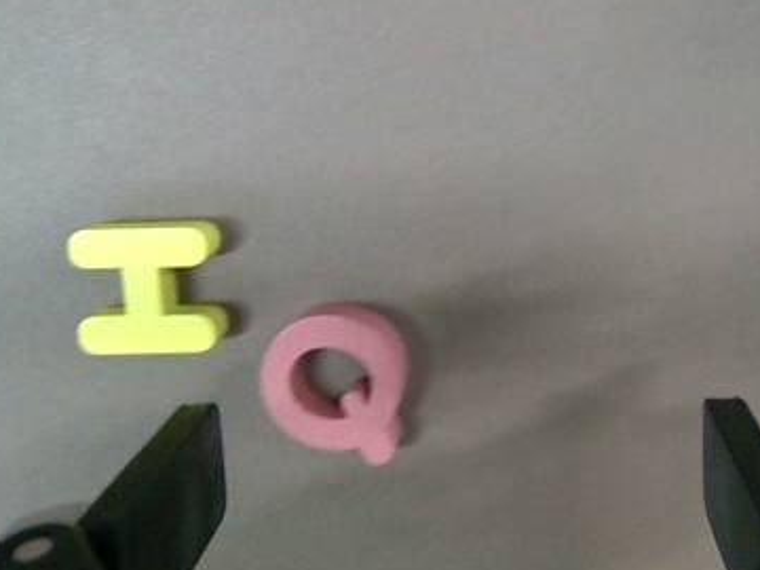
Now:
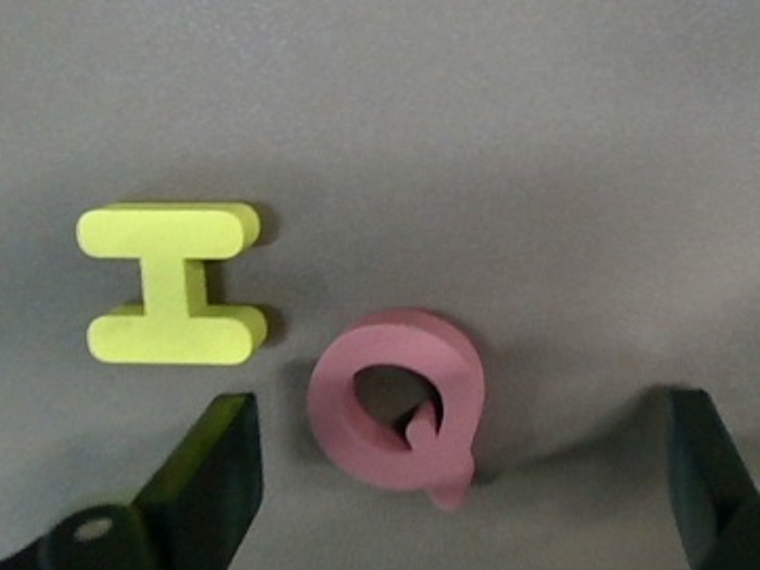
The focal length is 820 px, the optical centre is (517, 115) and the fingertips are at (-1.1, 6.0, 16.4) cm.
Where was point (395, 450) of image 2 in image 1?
[332, 417]
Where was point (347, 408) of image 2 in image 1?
[291, 384]
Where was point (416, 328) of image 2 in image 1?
[353, 318]
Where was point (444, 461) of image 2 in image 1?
[374, 425]
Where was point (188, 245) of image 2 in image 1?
[161, 257]
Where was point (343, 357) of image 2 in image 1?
[289, 344]
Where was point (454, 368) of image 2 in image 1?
[382, 350]
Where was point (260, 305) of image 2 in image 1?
[224, 302]
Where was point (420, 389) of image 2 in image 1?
[355, 366]
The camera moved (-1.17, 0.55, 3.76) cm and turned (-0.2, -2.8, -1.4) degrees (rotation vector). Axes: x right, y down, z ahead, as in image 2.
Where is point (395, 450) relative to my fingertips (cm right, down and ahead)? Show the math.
Same point in image 1: (332, 417)
Lens distortion: small
Corrected for the turn = (332, 417) rotated by (0.2, 2.8, 1.4) degrees = (367, 407)
Parallax in y = 407 - 450 = -43 px
Pixels from centre = 407 - 115 = 292 px
Depth = (focal length × move down - pixels from centre × move ahead) / parallax = (820 × 0.55 - 292 × 3.76) / (-43) = (451 - 1097.92) / (-43) = -646.92 / (-43) = 15.0 cm
Right of the camera = (x - centre x) × depth / focal length = (395 - 517) × 15.0 / 820 = -2.2 cm
Down from the camera = (y - centre y) × depth / focal length = (450 - 115) × 15.0 / 820 = 6.1 cm
From the fingertips = (right, down, depth) - fingertips = (-2.2, 6.1, 15.0) - (-1.1, 6.0, 16.4) = (-1.1, 0.1, -1.4) cm
Between the fingers? yes
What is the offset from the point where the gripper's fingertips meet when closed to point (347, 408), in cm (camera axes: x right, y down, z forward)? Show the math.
Same point in image 1: (291, 384)
Lens distortion: small
Corrected for the turn = (291, 384) rotated by (0.2, 2.8, 1.4) degrees = (327, 373)
Parallax in y = 373 - 408 = -35 px
Pixels from centre = 373 - 115 = 258 px
Depth = (focal length × move down - pixels from centre × move ahead) / parallax = (820 × 0.55 - 258 × 3.76) / (-35) = (451 - 970.08) / (-35) = -519.08 / (-35) = 14.8 cm
Right of the camera = (x - centre x) × depth / focal length = (347 - 517) × 14.8 / 820 = -3.1 cm
Down from the camera = (y - centre y) × depth / focal length = (408 - 115) × 14.8 / 820 = 5.3 cm
From the fingertips = (right, down, depth) - fingertips = (-3.1, 5.3, 14.8) - (-1.1, 6.0, 16.4) = (-2.0, -0.7, -1.6) cm
Between the fingers? maybe
